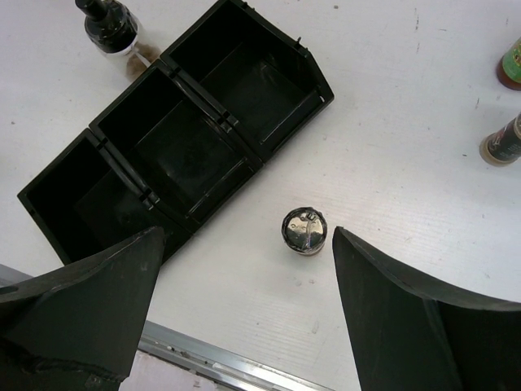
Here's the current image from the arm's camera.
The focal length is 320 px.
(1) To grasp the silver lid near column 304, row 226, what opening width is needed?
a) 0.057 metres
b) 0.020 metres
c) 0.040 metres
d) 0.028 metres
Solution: c
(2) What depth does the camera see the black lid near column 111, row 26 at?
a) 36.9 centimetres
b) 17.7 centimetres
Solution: a
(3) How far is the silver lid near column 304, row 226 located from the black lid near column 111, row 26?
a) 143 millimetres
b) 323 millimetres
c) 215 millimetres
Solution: b
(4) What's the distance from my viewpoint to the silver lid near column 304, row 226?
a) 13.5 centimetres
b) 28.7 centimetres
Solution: b
